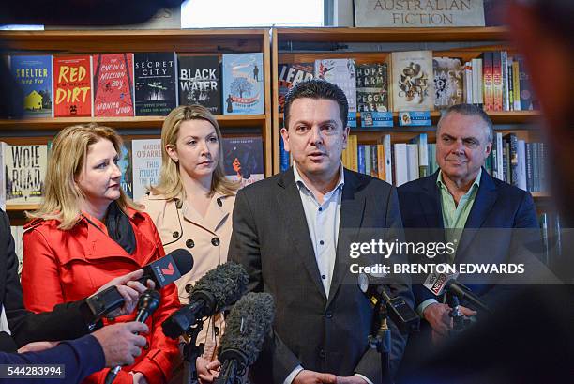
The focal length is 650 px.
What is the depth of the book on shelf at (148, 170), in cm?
298.8
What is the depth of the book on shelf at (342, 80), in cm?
306.1
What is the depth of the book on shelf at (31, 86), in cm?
299.2
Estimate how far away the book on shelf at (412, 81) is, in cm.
306.1
